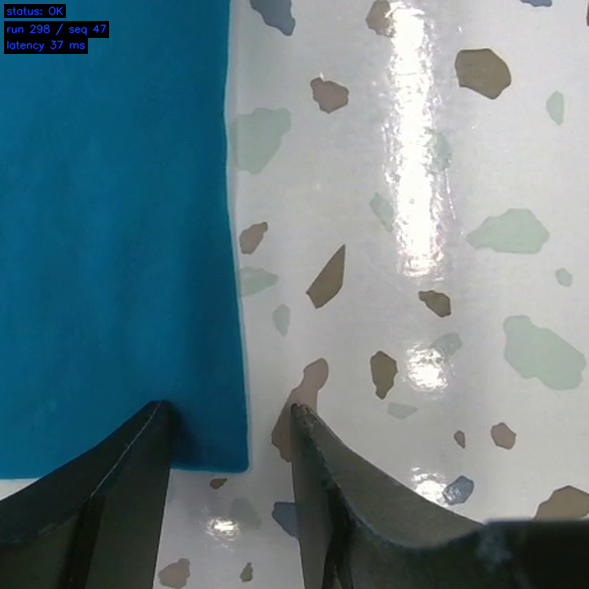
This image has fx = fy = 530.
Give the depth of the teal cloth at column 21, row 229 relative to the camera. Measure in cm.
Looks like 14.7cm.
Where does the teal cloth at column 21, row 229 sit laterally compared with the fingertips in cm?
That's 5.8cm left.
